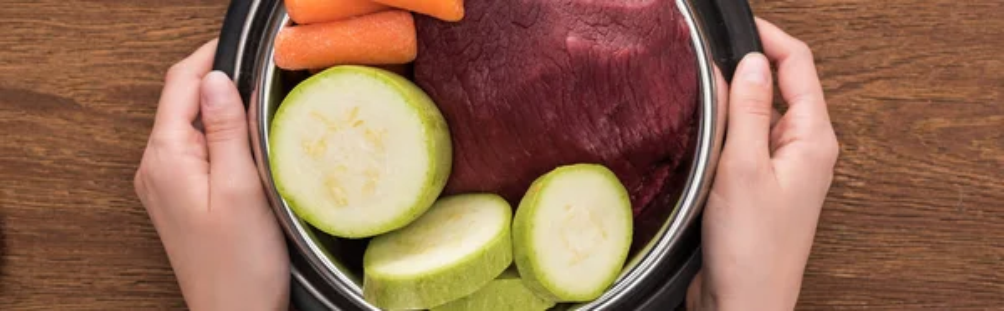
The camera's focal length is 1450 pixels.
**Would you mind estimating how wide the sliced zucchini round @ (358,151) is?**
about 4 in

**I need the width of the carrot @ (348,42).**
about 1 in

